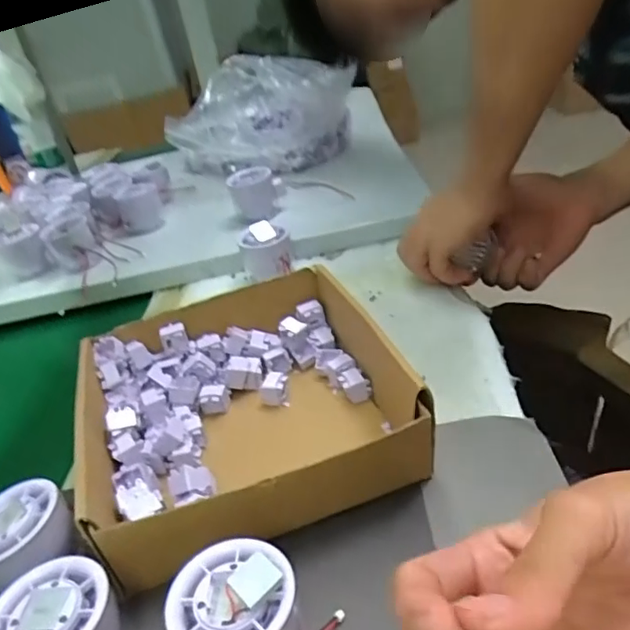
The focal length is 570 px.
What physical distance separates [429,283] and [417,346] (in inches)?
3.88

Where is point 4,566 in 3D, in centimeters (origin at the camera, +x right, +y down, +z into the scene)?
(-16.8, 13.6, 30.6)

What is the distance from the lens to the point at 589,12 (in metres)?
0.402

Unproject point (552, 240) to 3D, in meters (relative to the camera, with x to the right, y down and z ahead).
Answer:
(0.222, -0.070, 0.528)

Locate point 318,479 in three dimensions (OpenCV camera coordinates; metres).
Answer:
(0.002, 0.091, 0.313)

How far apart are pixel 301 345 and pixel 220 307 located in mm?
74

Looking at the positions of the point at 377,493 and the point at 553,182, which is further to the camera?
the point at 553,182

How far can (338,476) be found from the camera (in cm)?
31.7

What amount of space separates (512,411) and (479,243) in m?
0.180

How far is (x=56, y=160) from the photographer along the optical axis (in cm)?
103.7

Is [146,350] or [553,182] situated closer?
[146,350]

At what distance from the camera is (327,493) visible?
1.061ft

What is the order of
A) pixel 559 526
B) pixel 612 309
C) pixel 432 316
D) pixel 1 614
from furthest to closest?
pixel 612 309 > pixel 432 316 > pixel 1 614 > pixel 559 526

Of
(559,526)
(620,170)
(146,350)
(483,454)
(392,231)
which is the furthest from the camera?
(392,231)

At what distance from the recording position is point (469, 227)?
0.490 meters

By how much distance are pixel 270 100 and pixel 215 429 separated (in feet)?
1.942

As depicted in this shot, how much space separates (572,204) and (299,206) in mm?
322

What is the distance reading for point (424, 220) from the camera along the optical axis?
0.499 meters

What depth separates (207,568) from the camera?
0.883 ft

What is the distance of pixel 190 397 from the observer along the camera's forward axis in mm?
432

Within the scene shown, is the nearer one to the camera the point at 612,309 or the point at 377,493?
the point at 377,493

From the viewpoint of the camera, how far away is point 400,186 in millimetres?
946

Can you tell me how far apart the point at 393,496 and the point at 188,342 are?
20.9cm
